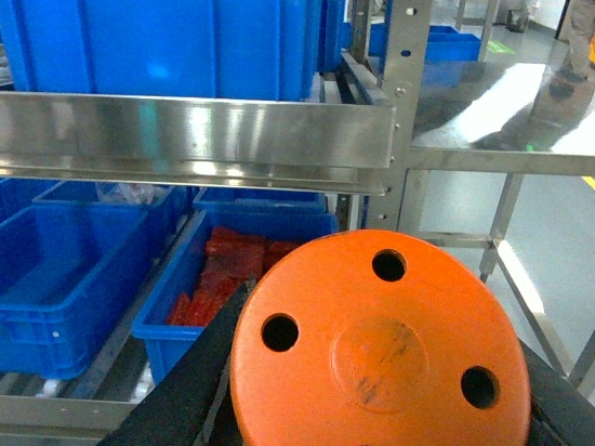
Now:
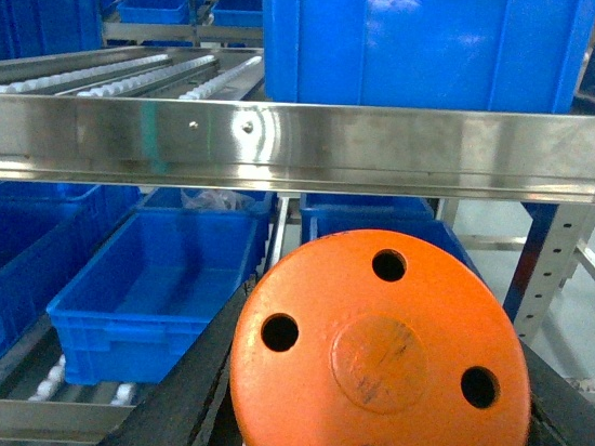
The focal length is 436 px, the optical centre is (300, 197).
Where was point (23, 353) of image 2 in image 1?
out of view
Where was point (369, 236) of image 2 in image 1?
on the gripper
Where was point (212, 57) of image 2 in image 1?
hidden
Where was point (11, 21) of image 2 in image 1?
out of view
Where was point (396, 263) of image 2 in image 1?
on the gripper
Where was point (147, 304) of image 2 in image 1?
[31, 295]
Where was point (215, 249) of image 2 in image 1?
[110, 242]
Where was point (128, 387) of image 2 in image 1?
out of view
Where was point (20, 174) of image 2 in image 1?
out of view
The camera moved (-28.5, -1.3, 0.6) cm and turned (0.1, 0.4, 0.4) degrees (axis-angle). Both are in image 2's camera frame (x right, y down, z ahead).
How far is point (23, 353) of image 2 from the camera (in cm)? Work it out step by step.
In image 1: out of view, so can't triangulate
Depth by eye ≈ 83.3 cm
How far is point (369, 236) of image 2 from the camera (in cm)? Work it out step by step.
In image 1: it moves with the camera, so can't triangulate
Depth by eye ≈ 7.2 cm
